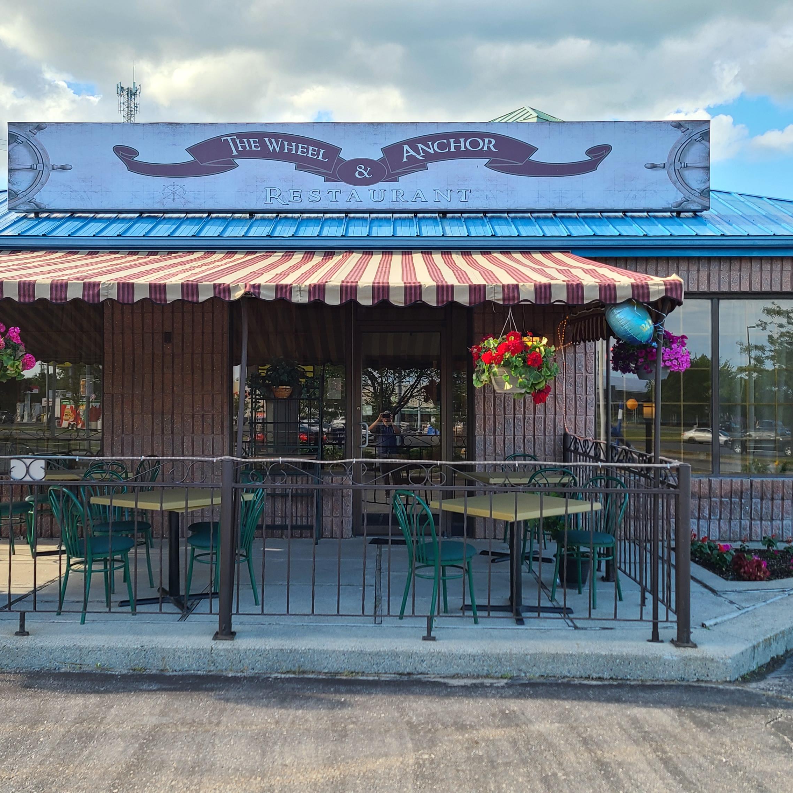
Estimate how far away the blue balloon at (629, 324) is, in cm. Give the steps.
Endpoints: (606, 321), (653, 321)
Real size ≈ 31.5 cm
Size in the image = 653 - 606 = 47 px
Focal length ≈ 810 px
Depth = focal length · real size / size in the image = 810 · 31.5 / 47 = 542.9 cm
